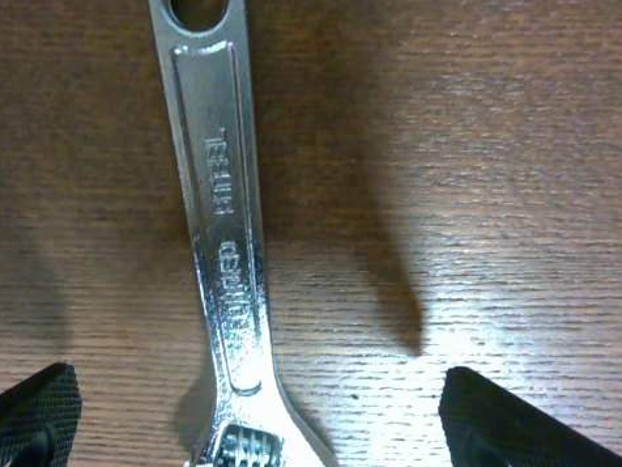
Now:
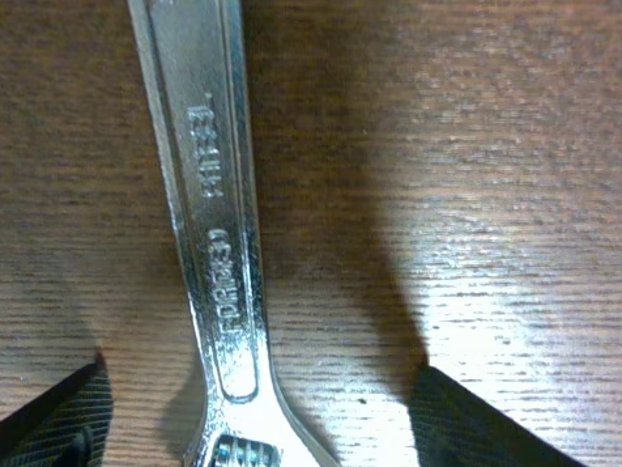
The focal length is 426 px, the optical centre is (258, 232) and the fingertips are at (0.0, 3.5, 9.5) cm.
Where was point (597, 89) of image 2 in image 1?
[548, 124]
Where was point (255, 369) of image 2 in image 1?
[259, 365]
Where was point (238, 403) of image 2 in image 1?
[244, 395]
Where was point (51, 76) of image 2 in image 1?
[90, 113]
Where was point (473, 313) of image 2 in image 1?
[451, 316]
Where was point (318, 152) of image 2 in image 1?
[314, 177]
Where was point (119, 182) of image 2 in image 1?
[144, 201]
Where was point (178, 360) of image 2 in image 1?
[191, 358]
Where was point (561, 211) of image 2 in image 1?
[523, 226]
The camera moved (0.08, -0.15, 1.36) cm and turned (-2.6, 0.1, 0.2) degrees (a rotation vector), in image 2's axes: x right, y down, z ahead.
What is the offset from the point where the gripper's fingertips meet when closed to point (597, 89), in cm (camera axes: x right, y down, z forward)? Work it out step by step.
In image 1: (548, 124)
Lens distortion: small
Corrected for the turn = (548, 124) rotated by (2.6, -0.1, -0.2) degrees = (550, 102)
Parallax in x = 550 - 597 = -47 px
Pixels from centre = 550 - 258 = 292 px
Depth = (focal length * move right - pixels from centre * move ahead) / parallax = (426 * 0.08 - 292 * 1.36) / (-47) = (34.08 - 397.12) / (-47) = -363.04 / (-47) = 7.7 cm
Right of the camera = (x - centre x) * depth / focal length = (597 - 258) * 7.7 / 426 = 6.1 cm
Down from the camera = (y - centre y) * depth / focal length = (89 - 232) * 7.7 / 426 = -2.6 cm
From the fingertips = (right, down, depth) - fingertips = (6.1, -2.6, 7.7) - (0.0, 3.5, 9.5) = (6.1, -6.1, -1.8) cm
Would closing now pinch that exact spot? no
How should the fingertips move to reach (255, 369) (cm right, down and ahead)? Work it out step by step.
In image 1: (259, 365)
Lens distortion: small
Corrected for the turn = (259, 365) rotated by (2.6, -0.1, -0.2) degrees = (259, 344)
Parallax in y = 344 - 369 = -25 px
Pixels from centre = 344 - 232 = 112 px
Depth = (focal length * move down - pixels from centre * move ahead) / parallax = (426 * (-0.15) - 112 * 1.36) / (-25) = (-63.9 - 152.32) / (-25) = -216.22 / (-25) = 8.6 cm
Right of the camera = (x - centre x) * depth / focal length = (255 - 258) * 8.6 / 426 = -0.1 cm
Down from the camera = (y - centre y) * depth / focal length = (369 - 232) * 8.6 / 426 = 2.8 cm
From the fingertips = (right, down, depth) - fingertips = (-0.1, 2.8, 8.6) - (0.0, 3.5, 9.5) = (-0.1, -0.7, -0.9) cm
Would closing now pinch that exact spot? yes
